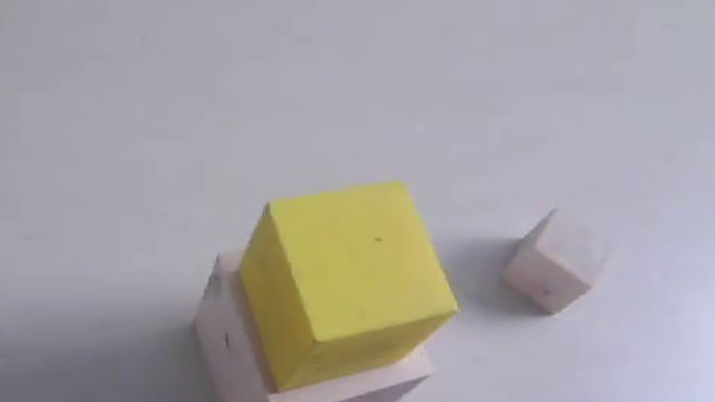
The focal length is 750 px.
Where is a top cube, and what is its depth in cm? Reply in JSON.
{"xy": [347, 287], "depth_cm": 28.0}
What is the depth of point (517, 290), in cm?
47.0
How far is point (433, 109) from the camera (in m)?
0.521
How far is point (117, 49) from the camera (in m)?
0.481
